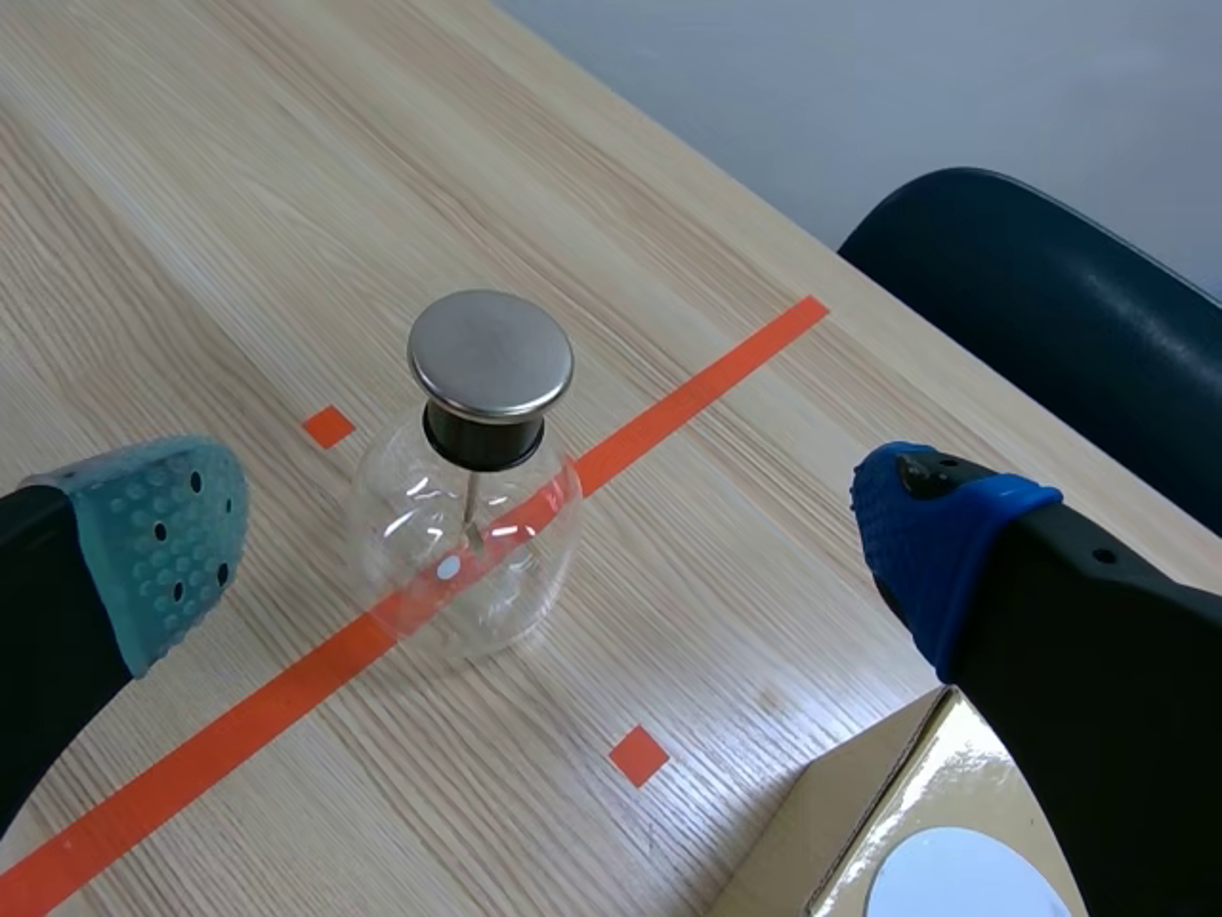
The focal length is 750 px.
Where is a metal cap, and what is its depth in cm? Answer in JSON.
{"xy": [489, 354], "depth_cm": 22.2}
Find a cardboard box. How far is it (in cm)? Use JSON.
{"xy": [930, 768], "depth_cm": 23.4}
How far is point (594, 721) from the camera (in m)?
0.32
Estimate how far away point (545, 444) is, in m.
0.27
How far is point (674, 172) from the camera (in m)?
0.58
